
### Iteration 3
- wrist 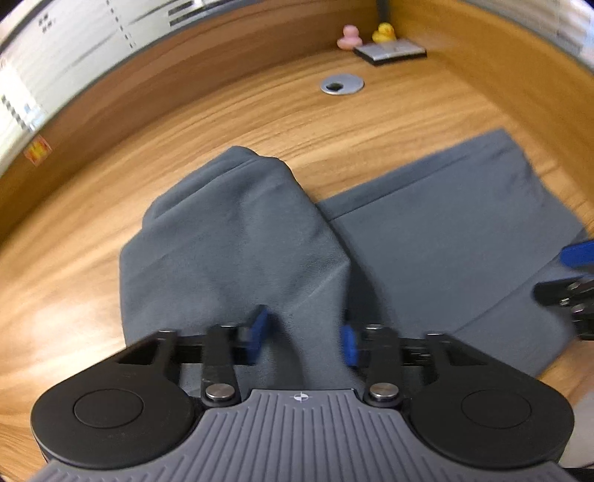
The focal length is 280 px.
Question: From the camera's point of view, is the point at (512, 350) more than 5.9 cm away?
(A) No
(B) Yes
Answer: B

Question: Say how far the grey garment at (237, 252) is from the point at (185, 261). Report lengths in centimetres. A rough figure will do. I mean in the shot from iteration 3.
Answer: 4 cm


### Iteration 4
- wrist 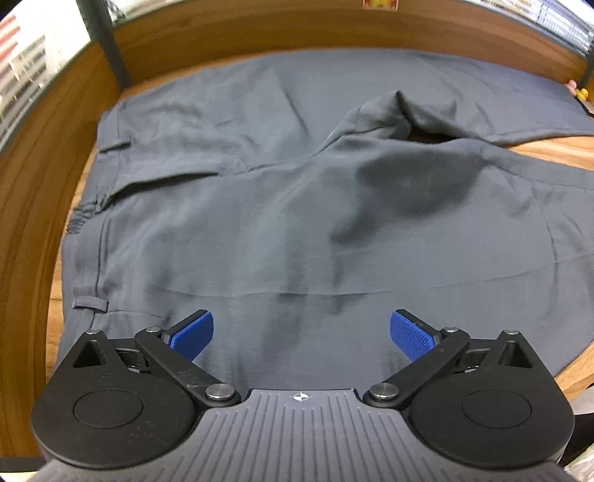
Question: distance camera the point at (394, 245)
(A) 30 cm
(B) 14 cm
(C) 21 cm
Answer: C

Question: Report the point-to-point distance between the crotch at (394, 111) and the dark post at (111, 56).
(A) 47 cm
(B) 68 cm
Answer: A

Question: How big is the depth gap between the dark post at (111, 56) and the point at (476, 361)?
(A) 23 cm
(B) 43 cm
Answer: A


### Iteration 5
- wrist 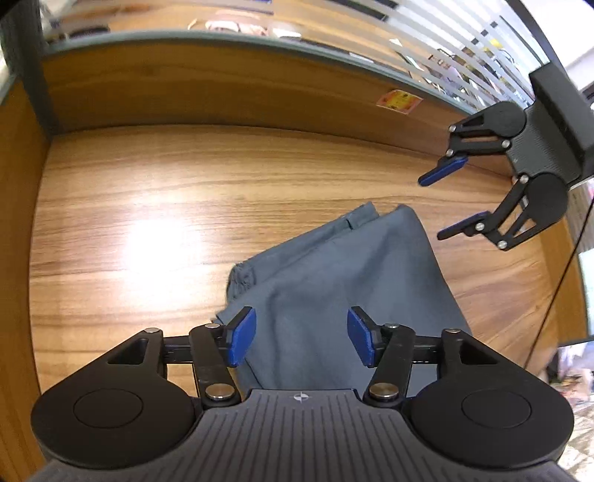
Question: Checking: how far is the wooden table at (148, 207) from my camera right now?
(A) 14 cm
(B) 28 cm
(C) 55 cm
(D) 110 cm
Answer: B

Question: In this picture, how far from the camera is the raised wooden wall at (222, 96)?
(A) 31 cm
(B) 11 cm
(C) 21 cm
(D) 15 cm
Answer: A

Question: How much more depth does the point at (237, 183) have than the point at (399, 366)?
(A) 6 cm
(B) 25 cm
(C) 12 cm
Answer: B

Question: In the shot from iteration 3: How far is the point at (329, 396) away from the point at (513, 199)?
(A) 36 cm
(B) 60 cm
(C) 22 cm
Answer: C

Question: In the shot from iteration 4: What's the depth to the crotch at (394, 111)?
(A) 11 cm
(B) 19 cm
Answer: B

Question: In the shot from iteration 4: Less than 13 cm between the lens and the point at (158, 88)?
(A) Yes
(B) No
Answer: B

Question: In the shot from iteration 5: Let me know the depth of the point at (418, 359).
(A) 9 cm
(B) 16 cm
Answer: A

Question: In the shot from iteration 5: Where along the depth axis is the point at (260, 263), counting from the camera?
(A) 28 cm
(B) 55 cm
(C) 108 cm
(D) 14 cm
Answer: A

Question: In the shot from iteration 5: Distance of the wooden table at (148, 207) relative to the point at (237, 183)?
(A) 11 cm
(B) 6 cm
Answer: A

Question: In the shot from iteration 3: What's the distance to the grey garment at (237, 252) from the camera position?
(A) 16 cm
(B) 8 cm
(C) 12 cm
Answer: A

